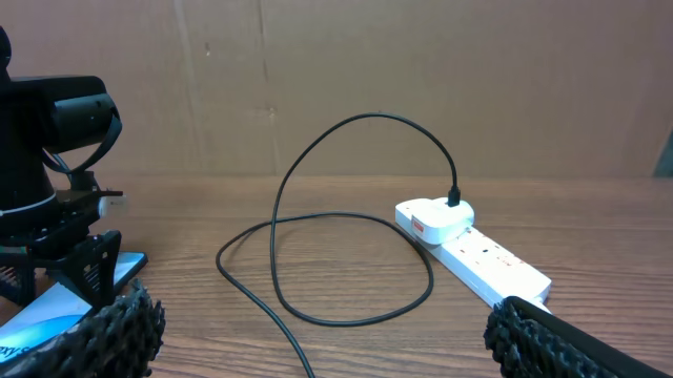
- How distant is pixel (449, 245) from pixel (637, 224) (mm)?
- Just about 286 millimetres.
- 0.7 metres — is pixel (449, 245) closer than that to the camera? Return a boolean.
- true
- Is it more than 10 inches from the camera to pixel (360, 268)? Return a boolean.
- true
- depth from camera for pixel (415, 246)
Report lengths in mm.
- Approximately 425 millimetres.
